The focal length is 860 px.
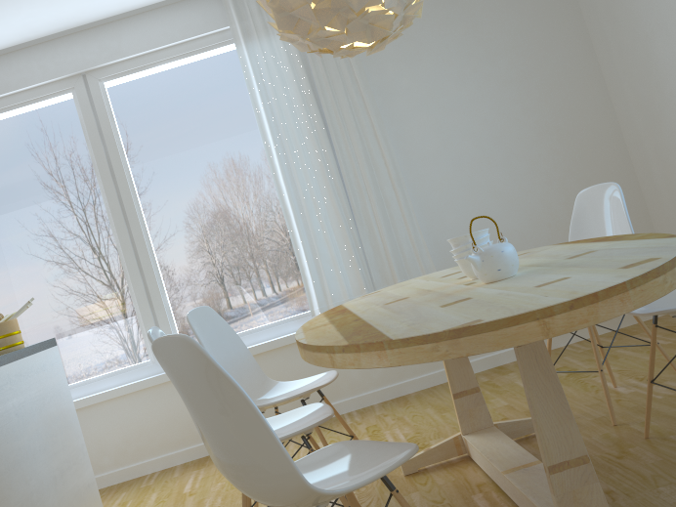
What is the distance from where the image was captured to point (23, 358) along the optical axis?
142 inches

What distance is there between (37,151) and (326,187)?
5.97 ft

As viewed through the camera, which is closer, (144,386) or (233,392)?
(233,392)

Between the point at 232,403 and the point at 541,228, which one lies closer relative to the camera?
the point at 232,403

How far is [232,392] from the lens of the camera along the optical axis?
1854 mm

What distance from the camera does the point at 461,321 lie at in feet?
6.75

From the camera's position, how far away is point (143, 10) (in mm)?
5195

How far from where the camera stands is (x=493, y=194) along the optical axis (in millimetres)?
5339

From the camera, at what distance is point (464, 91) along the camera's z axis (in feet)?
17.5

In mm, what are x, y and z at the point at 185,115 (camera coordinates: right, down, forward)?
(-953, -859, 5308)

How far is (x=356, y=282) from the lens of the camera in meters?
5.14

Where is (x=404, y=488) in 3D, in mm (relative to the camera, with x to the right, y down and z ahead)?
(256, 911, 3440)

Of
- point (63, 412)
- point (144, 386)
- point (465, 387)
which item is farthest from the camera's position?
point (144, 386)

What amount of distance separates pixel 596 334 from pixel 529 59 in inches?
82.7

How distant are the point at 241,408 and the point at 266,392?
1.87 meters

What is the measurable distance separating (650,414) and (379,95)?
2743mm

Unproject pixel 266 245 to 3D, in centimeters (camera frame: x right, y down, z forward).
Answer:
(-44, -5, 534)

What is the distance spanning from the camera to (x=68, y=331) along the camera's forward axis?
207 inches

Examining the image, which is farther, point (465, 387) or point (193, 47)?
point (193, 47)

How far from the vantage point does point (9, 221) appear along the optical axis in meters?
5.23

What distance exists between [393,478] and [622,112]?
9.35 ft

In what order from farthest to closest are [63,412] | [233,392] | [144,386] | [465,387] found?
[144,386] > [63,412] > [465,387] > [233,392]

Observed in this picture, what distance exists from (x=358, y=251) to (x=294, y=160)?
66 centimetres
